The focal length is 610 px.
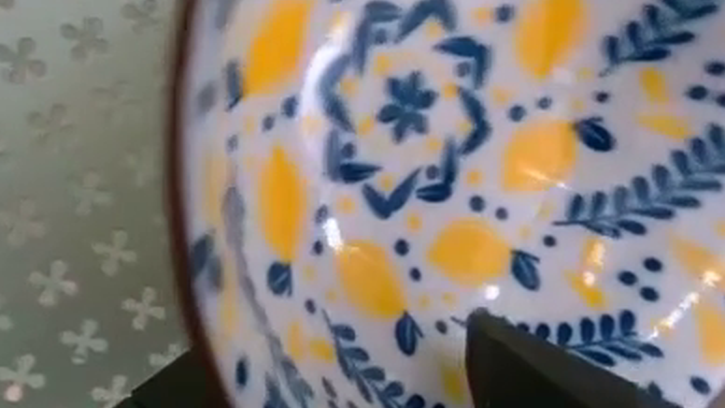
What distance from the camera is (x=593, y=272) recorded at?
5.48 inches

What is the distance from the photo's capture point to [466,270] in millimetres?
128

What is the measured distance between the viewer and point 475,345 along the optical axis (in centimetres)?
10.1

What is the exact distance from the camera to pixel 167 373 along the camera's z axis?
0.08 m

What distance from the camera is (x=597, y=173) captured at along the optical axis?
14.5 cm

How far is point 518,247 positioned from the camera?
0.447 feet

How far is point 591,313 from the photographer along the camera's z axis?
0.14 m

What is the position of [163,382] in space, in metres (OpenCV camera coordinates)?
(-0.026, 0.023, 0.075)

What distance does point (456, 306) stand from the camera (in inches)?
4.90

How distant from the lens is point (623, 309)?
136 millimetres
